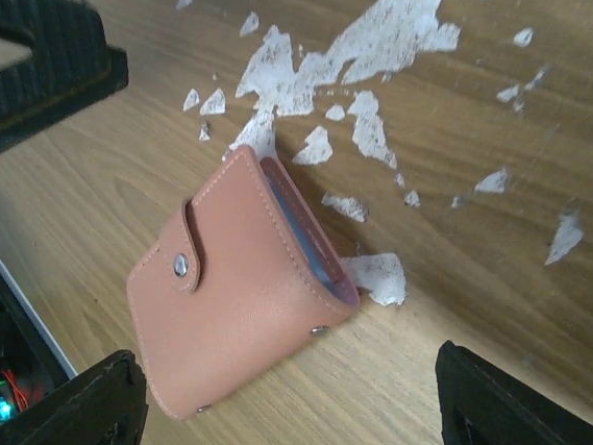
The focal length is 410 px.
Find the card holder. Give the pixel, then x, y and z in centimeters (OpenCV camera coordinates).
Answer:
(236, 293), at (-2.3, 2.6, 15.1)

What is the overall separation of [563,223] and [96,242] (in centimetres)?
24.4

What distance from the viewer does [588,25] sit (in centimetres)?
11.0

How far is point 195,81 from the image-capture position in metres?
0.20

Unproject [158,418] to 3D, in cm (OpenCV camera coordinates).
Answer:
(-7.4, 10.6, 21.5)

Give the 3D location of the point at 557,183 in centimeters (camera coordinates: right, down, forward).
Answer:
(7.2, -1.1, 11.3)

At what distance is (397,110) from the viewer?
5.53 inches

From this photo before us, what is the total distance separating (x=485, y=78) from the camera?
125 millimetres

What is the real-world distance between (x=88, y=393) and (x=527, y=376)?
4.49 inches

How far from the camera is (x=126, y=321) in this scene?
9.18 inches

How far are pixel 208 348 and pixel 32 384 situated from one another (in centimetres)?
21.3

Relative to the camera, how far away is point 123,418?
8.6 centimetres

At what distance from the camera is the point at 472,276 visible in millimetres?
126

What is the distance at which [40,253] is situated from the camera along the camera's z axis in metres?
0.30

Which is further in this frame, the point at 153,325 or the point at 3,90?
the point at 153,325

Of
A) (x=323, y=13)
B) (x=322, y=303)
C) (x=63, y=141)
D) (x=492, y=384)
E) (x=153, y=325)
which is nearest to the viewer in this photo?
(x=492, y=384)

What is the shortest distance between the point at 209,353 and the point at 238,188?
66mm

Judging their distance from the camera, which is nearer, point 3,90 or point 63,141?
point 3,90
